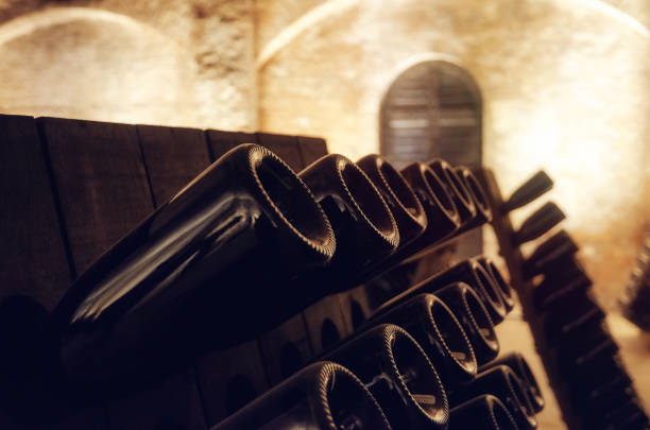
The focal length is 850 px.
**How distant is the wine bottle @ (195, 272) from point (163, 307)? (in mm) Number only.**
31

**Can you measure point (7, 223) to point (0, 307)? (in mm) Number only.**
61

**I want to know how far the wine bottle @ (195, 272) is from the camera. (in mm) Number only.**
523

**Looking at this photo, what's the depth of point (0, 307)? (in mm) Number only.**
574

